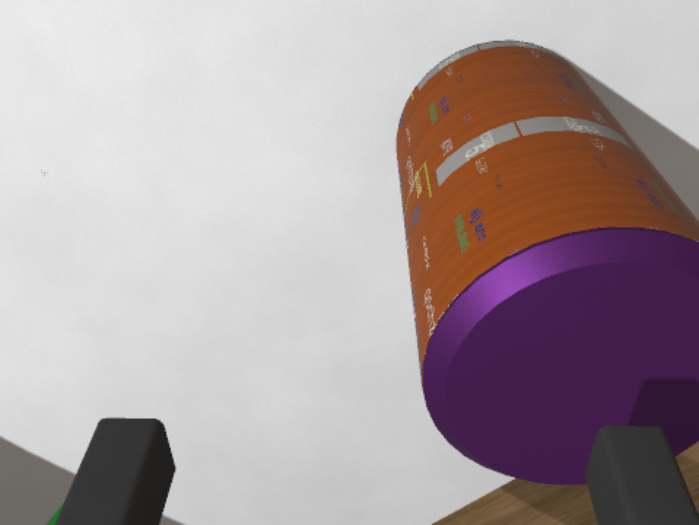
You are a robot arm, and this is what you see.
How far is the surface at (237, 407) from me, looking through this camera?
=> 30.5 cm
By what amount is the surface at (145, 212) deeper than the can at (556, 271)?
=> 13.4 cm
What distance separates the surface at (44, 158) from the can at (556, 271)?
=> 19.0 cm
